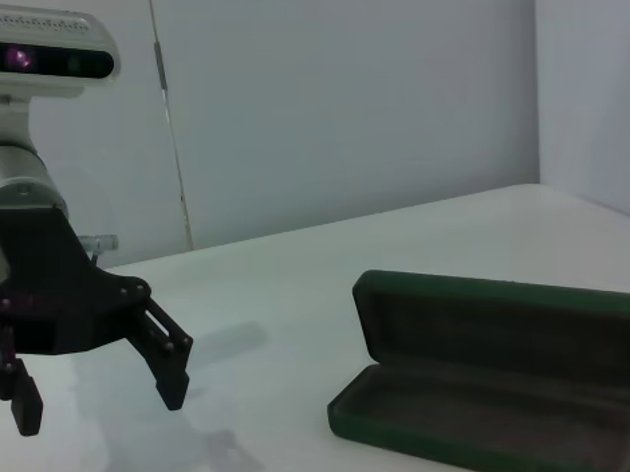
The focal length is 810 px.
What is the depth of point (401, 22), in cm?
80.9
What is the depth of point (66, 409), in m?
0.550
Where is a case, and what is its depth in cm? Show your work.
Position in the image: (507, 380)
Edges: (480, 471), (499, 282)
Apparent size = sqrt((499 - 480)**2 + (471 - 282)**2) = 190 px
True size ~ 11.0 cm
Depth = focal length * true size / apparent size = 810 * 11.0 / 190 = 46.9 cm
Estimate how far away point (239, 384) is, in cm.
55.6
